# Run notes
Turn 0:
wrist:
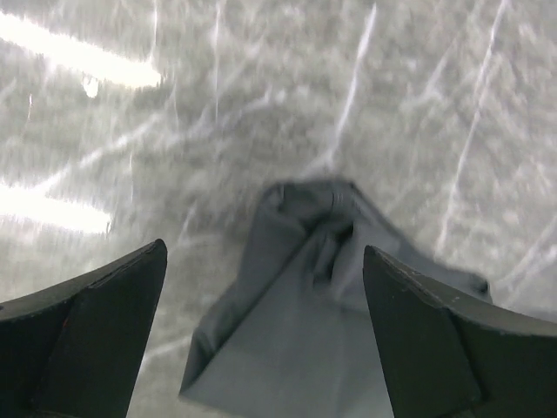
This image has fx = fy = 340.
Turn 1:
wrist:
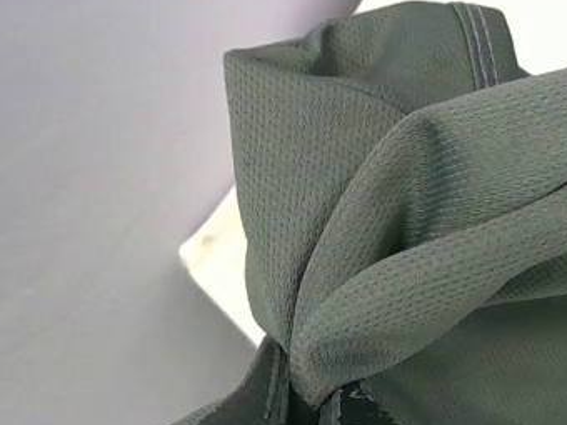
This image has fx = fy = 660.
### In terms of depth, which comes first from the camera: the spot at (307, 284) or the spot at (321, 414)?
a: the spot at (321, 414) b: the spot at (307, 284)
a

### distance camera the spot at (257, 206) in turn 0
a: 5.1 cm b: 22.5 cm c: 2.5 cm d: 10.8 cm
b

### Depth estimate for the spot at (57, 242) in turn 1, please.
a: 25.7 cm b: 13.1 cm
a

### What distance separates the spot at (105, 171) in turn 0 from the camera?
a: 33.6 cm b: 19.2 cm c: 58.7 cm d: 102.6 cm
b

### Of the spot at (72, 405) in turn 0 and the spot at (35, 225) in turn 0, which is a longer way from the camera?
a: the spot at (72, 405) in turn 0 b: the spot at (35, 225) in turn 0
b

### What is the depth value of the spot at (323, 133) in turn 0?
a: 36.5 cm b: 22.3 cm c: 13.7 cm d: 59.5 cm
b

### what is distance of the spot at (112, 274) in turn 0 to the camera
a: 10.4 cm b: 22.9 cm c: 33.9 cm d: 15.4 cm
a

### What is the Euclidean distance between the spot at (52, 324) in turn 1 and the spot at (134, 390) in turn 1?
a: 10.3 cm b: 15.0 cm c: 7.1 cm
c

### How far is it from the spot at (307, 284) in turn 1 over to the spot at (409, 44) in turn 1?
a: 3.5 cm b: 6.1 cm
b

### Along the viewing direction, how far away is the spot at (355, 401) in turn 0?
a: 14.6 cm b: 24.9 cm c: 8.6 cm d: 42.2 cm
b

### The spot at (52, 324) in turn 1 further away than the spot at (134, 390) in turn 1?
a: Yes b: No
b

